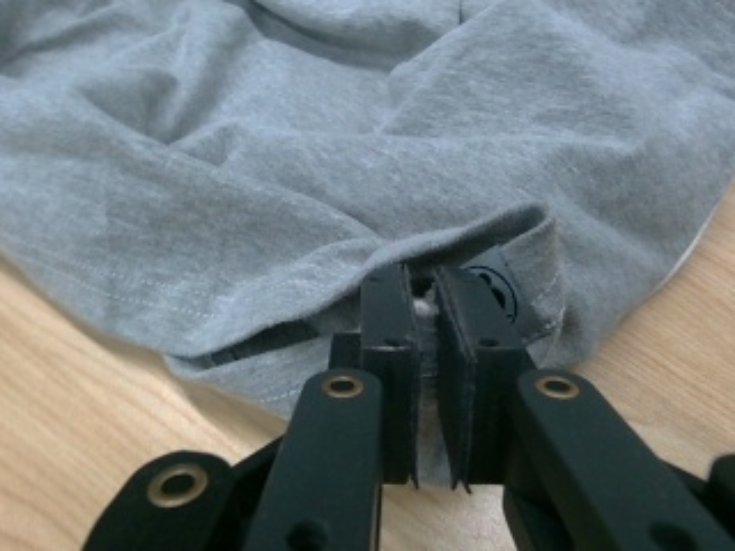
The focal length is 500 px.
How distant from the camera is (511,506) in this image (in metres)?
0.07

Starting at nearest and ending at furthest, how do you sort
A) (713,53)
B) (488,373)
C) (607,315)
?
(488,373) → (607,315) → (713,53)

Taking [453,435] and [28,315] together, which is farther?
[28,315]

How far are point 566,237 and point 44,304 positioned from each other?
0.17 meters

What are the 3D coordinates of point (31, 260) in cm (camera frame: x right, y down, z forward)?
(-11.1, -0.5, 16.5)

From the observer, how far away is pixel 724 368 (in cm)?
14.7

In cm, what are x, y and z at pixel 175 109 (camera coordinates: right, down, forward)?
(-8.0, -6.9, 20.8)

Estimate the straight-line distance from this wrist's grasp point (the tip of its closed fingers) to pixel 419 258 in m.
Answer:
0.02

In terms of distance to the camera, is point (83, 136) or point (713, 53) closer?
point (83, 136)

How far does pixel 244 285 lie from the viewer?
154 mm

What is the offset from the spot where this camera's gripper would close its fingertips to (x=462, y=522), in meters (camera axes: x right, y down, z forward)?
(0.014, 0.057, 0.015)

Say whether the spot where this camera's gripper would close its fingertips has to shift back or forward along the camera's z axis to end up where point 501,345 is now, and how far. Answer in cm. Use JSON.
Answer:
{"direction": "back", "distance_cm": 3.5}

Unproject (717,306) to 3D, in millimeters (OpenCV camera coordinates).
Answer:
(113, 10, 158)

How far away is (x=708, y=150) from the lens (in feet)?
0.53

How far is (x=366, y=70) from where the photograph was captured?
0.22 meters

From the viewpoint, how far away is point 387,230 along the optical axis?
148 millimetres

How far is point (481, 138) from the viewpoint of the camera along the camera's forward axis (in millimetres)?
163

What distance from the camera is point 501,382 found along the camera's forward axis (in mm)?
77

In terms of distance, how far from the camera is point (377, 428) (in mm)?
61

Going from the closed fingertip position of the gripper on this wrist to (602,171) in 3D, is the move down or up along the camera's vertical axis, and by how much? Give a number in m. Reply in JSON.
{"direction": "up", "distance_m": 0.036}

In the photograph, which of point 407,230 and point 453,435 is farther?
point 407,230

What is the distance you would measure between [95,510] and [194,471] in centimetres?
10.2

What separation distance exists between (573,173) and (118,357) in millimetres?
147

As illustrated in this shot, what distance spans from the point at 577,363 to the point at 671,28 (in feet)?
0.47

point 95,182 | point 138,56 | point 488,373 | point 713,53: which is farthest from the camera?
point 138,56

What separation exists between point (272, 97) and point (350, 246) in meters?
0.11

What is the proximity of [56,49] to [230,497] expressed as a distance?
0.853 ft
